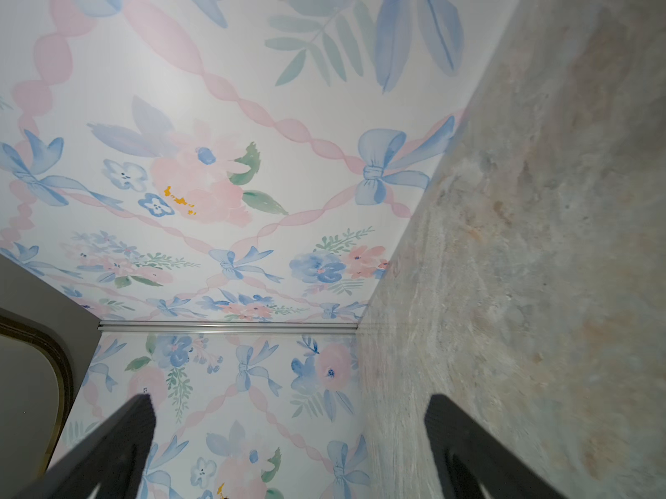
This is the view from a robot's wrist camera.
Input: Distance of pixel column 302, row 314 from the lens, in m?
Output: 0.897 metres from the camera.
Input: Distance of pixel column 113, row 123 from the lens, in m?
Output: 0.342 metres from the camera.
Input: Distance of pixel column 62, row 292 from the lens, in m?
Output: 0.712 metres from the camera.
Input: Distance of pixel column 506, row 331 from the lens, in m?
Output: 0.287 metres from the camera.
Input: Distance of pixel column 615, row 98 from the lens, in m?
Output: 0.195 metres from the camera.
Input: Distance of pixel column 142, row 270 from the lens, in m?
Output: 0.646 metres from the camera.
